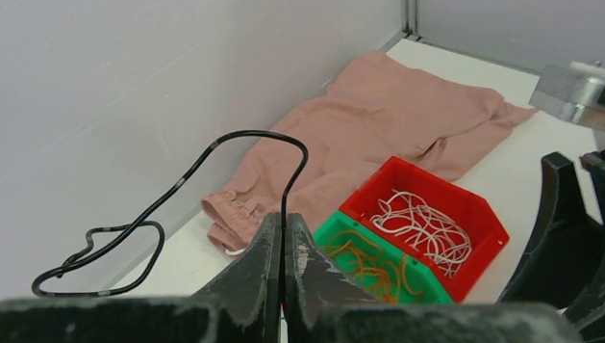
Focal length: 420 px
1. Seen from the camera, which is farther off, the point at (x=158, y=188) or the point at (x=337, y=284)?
point at (x=158, y=188)
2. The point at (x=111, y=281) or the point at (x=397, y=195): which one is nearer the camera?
point at (x=397, y=195)
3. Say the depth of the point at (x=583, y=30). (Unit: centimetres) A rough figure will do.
73
